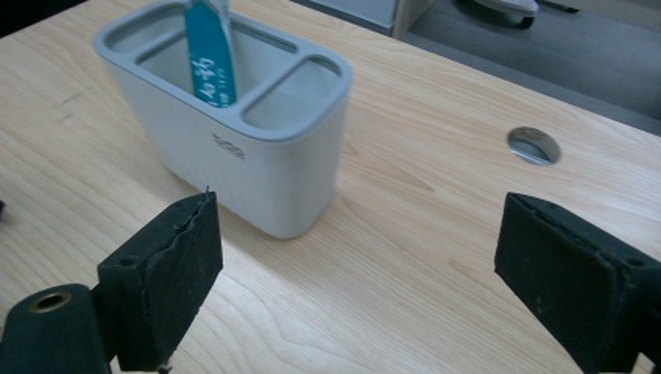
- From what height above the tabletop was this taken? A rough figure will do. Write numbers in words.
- Twenty-three centimetres
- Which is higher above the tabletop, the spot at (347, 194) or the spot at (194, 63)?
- The spot at (194, 63)
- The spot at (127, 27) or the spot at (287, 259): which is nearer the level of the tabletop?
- The spot at (287, 259)
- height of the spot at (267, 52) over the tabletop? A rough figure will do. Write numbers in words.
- Ten centimetres
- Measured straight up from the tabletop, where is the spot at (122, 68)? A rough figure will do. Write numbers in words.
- Eleven centimetres
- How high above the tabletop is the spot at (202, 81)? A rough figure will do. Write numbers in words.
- Ten centimetres
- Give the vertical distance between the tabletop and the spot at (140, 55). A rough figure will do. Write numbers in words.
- Eleven centimetres
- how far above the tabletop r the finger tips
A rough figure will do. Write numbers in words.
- Thirteen centimetres
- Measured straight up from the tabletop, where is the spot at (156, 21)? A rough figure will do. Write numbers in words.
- Ten centimetres
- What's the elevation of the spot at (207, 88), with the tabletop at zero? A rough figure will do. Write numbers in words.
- Nine centimetres
